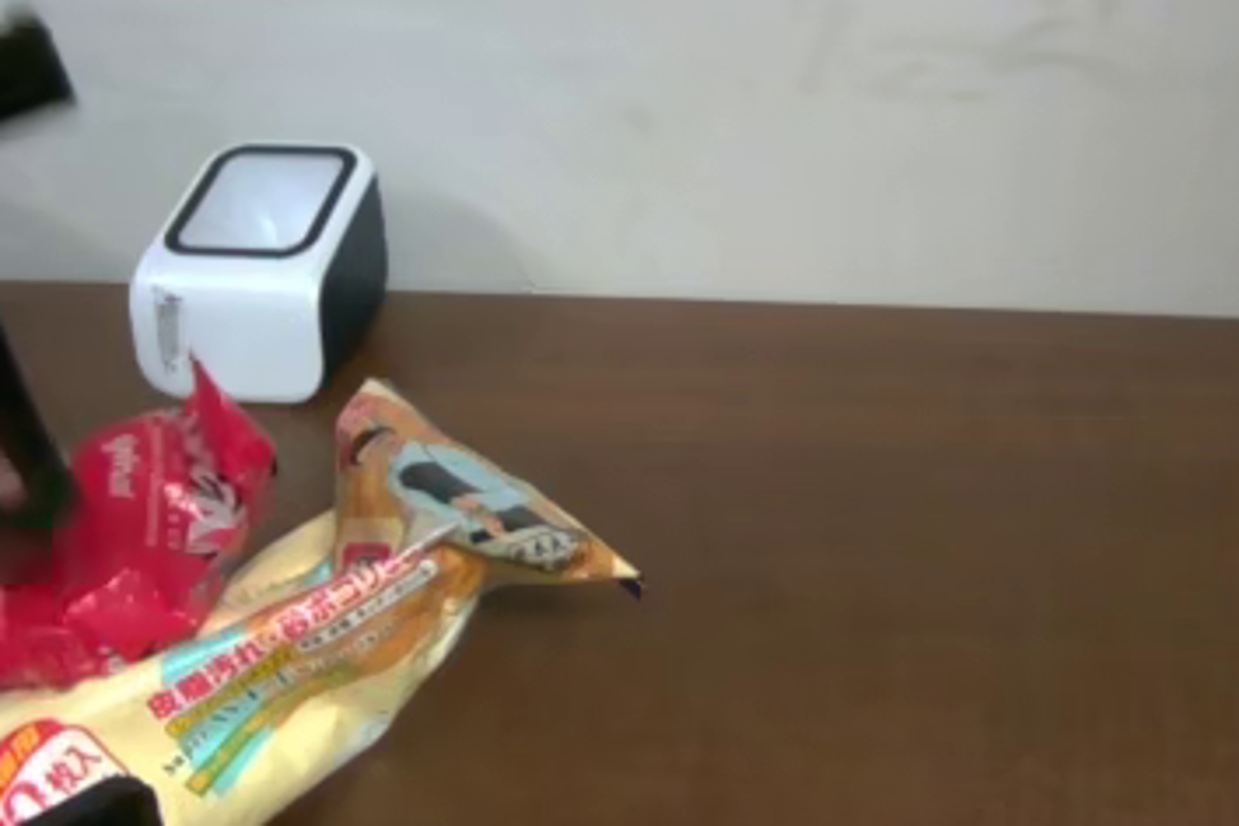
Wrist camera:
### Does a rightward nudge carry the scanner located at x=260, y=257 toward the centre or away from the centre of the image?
toward the centre

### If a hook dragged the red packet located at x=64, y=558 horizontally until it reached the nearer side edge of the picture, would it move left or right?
left

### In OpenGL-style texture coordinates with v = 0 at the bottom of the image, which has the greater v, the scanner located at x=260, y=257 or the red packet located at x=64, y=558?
the scanner

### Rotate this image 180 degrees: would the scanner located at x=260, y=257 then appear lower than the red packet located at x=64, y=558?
yes

